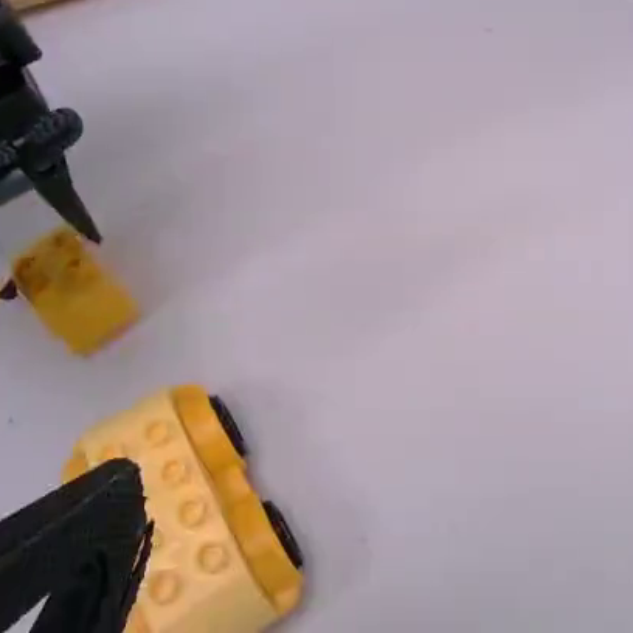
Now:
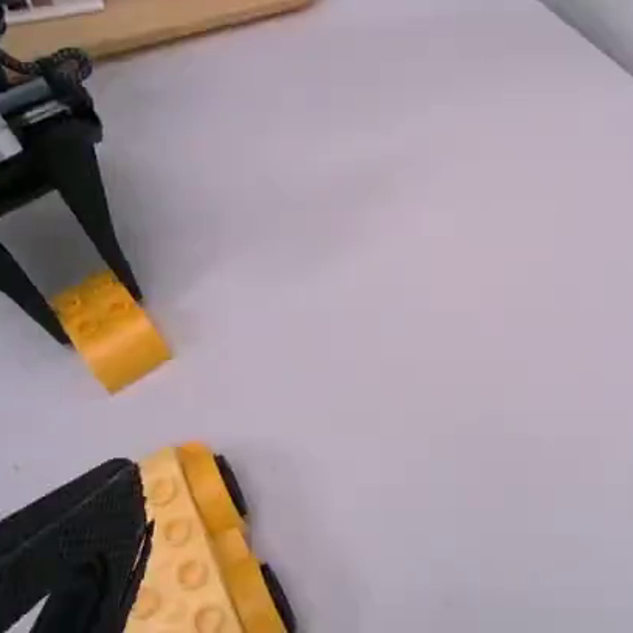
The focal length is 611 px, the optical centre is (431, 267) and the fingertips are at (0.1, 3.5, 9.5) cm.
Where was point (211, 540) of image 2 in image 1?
[211, 479]
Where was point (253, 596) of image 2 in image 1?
[257, 532]
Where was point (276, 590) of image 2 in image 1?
[280, 526]
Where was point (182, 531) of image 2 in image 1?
[179, 471]
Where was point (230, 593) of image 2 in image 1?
[232, 530]
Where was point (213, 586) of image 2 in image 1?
[215, 524]
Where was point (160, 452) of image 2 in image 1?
[152, 396]
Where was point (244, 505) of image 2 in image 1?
[243, 444]
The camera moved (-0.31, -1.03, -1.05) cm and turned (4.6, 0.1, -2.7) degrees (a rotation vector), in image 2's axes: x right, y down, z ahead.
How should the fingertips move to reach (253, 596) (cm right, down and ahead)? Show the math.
Match in image 1: (257, 532)
Lens distortion: small
Without the rotation = (257, 532) rotated by (-4.6, -0.1, 2.7) degrees = (235, 584)
Disparity in x = 235 - 253 = -18 px
Pixels from centre = 235 - 431 = -196 px
Depth = (focal length * move right - pixels from centre * move ahead) / disparity = (611 * (-0.31) - (-196) * (-1.05)) / (-18) = (-189.41 - 205.8) / (-18) = -395.21 / (-18) = 22.0 cm
Right of the camera ~ -6.5 cm
Down from the camera ~ 12.0 cm
From the fingertips = (right, down, depth) - fingertips = (-6.5, 12.0, 22.0) - (0.1, 3.5, 9.5) = (-6.6, 8.5, 12.5) cm
If I closed now, would that point be between the fingertips? no
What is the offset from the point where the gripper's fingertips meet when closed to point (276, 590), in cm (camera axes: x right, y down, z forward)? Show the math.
Match in image 1: (280, 526)
Lens distortion: small
Without the rotation = (280, 526) rotated by (-4.6, -0.1, 2.7) degrees = (259, 578)
Disparity in x = 259 - 276 = -17 px
Pixels from centre = 259 - 431 = -172 px
Depth = (focal length * move right - pixels from centre * move ahead) / disparity = (611 * (-0.31) - (-172) * (-1.05)) / (-17) = (-189.41 - 180.6) / (-17) = -370.01 / (-17) = 21.8 cm
Right of the camera = (x - centre x) * depth / focal length = (276 - 431) * 21.8 / 611 = -5.5 cm
Down from the camera = (y - centre y) * depth / focal length = (590 - 267) * 21.8 / 611 = 11.5 cm
From the fingertips = (right, down, depth) - fingertips = (-5.5, 11.5, 21.8) - (0.1, 3.5, 9.5) = (-5.6, 8.0, 12.3) cm
If I closed now, would that point be between the fingertips? no
